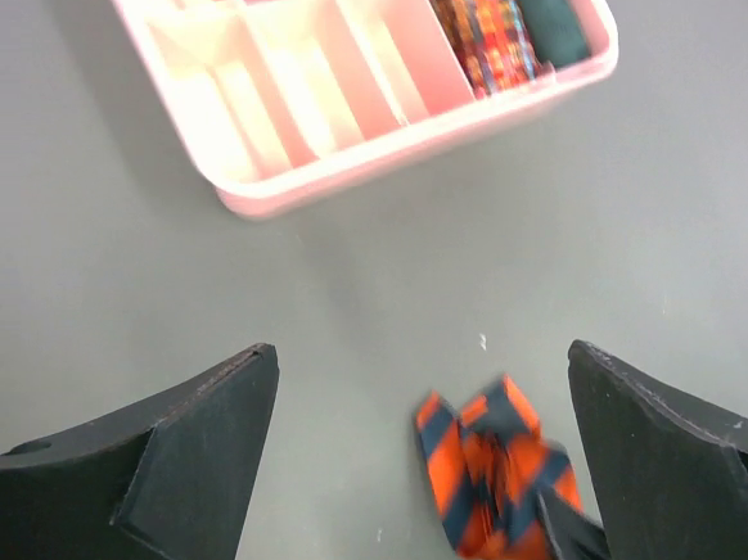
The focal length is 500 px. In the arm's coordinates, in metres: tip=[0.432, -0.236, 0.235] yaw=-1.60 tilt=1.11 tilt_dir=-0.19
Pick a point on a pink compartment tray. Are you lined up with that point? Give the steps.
Pink compartment tray: pixel (301, 89)
Where the gripper would land if lowered straight down: (328, 385)
Error right in the picture ≈ -0.033 m
Error up in the picture ≈ 0.207 m
Picture right, in the arm's axes = (cos(yaw), sin(yaw)) = (cos(-1.60), sin(-1.60)) = (-0.029, -1.000)
Picture up, in the arm's axes = (-sin(yaw), cos(yaw)) = (1.000, -0.029)
Move = error right × picture right + error up × picture up = -0.033 × (-0.029, -1.000) + 0.207 × (1.000, -0.029) = (0.208, 0.027) m
Goal = tip + move = (0.432, -0.236) + (0.208, 0.027) = (0.640, -0.209) m
Distance to move = √(0.208² + 0.027²) = 0.210 m
Lined up (within 0.02 m)? 0.210 ≥ 0.02, so no
